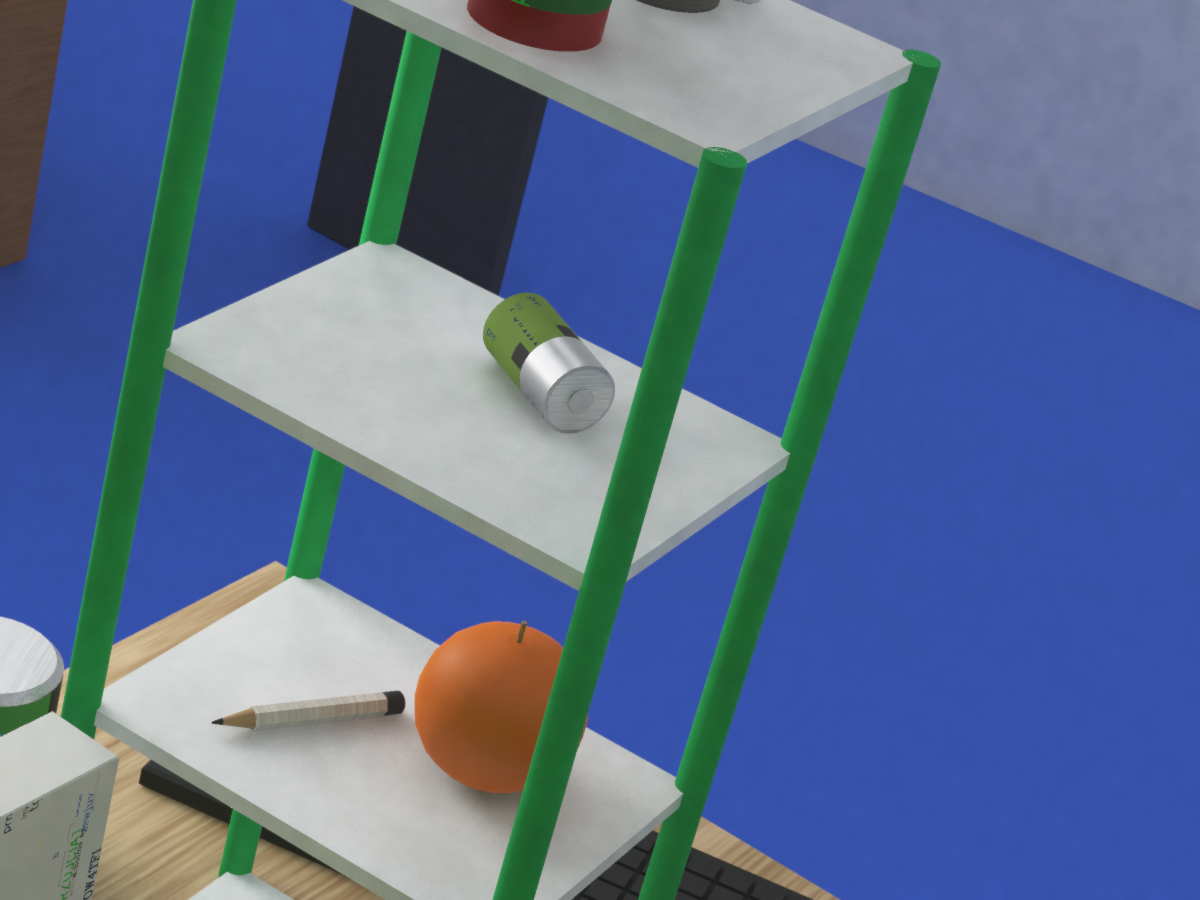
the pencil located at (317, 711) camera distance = 1.33 meters.
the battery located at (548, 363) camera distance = 1.23 meters.
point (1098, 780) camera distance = 3.25 meters.
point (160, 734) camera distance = 1.31 meters.
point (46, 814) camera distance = 1.25 meters.
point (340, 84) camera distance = 3.85 meters.
